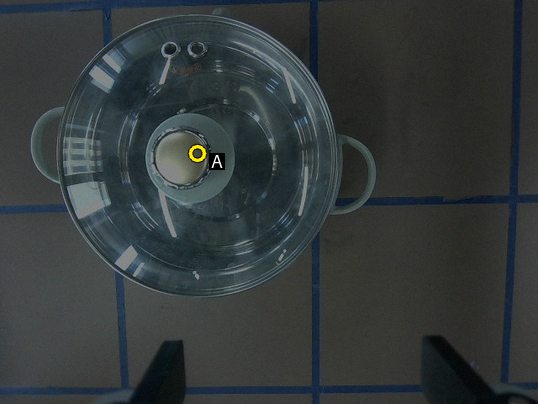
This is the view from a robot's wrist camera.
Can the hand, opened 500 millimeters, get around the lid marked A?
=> Yes.
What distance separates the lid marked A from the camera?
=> 272 millimeters.
